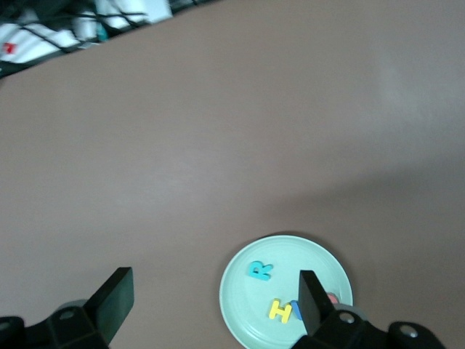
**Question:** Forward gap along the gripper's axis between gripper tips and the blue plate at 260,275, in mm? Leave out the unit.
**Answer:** 274

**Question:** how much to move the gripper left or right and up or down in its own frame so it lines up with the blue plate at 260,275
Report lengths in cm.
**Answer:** 5.1 to the right / 11.9 down

